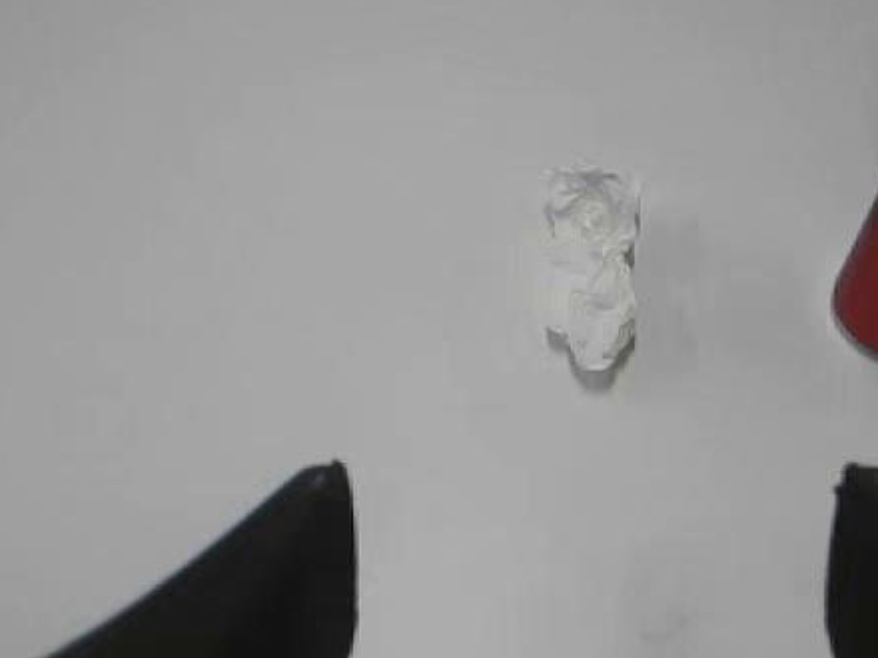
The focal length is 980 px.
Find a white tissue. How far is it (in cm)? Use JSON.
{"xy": [591, 204], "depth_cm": 42.8}
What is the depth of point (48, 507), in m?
0.346
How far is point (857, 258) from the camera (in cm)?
39.5
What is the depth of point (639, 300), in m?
0.420
